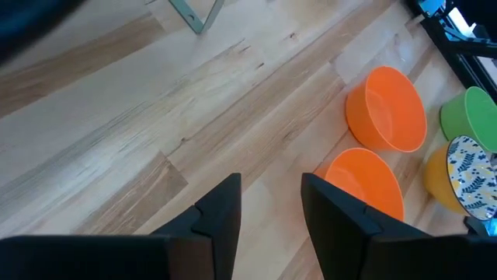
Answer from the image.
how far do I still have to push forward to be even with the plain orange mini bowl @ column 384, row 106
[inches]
11.1 in
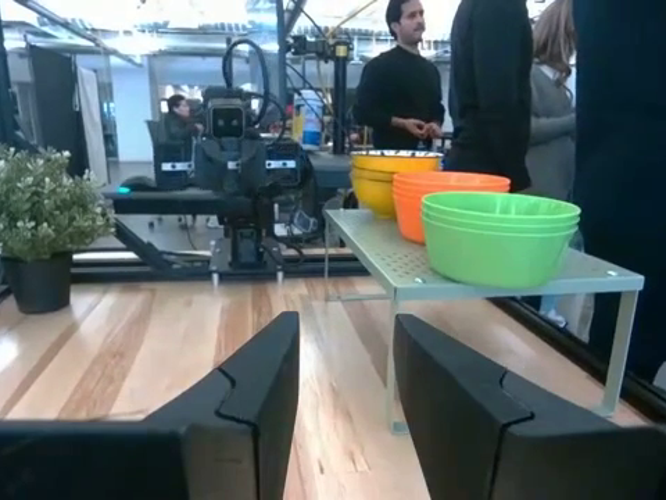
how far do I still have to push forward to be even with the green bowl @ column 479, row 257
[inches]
9.1 in
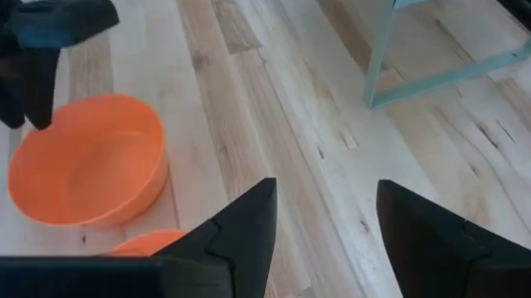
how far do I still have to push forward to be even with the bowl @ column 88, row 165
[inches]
6.9 in
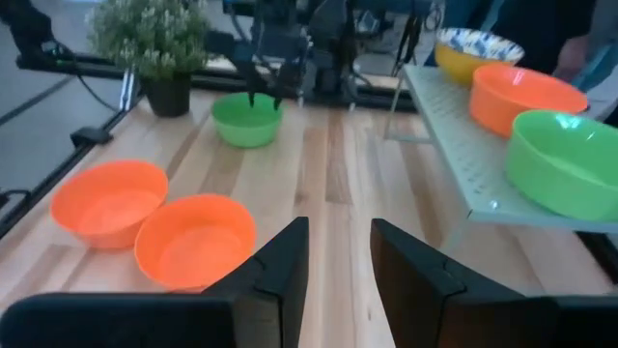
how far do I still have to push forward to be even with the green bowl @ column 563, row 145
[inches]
8.3 in
